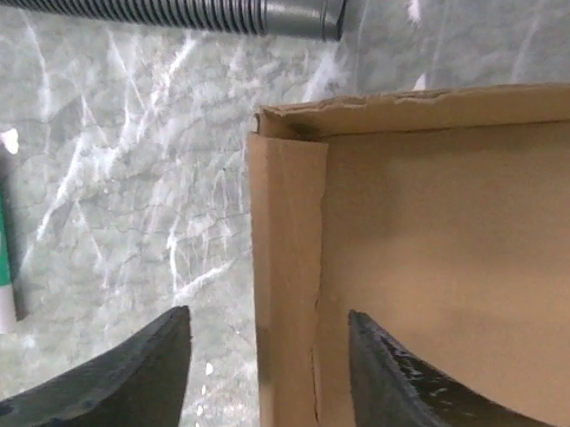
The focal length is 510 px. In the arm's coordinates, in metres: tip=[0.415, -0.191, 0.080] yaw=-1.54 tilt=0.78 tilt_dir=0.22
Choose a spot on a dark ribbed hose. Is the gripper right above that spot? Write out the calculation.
Dark ribbed hose: at (244, 2)
Spot straight below the gripper: (302, 284)
Gap right in the image: about -0.018 m
Gap up in the image: about 0.103 m
Image right, in the arm's axes = (cos(yaw), sin(yaw)) = (cos(-1.54), sin(-1.54)) = (0.031, -1.000)
Image up, in the arm's axes = (-sin(yaw), cos(yaw)) = (1.000, 0.031)
Move = gap right * image right + gap up * image up = -0.018 * (0.031, -1.000) + 0.103 * (1.000, 0.031) = (0.102, 0.021) m
Target = tip + move = (0.415, -0.191) + (0.102, 0.021) = (0.517, -0.170) m
Length of the move = sqrt(0.102^2 + 0.021^2) = 0.104 m
Lined up (within 0.02 m)? 0.104 >= 0.02, so no
